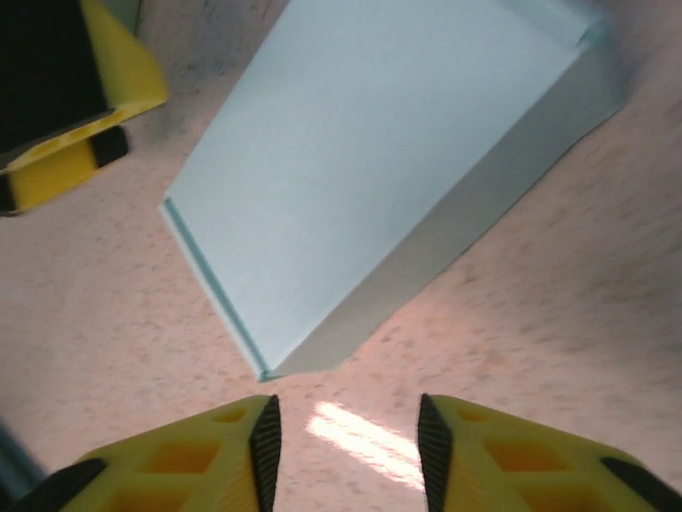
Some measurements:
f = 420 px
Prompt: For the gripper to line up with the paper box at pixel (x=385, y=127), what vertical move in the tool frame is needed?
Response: up 52mm

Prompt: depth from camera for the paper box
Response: 130mm

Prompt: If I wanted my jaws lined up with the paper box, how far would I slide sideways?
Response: right 12mm

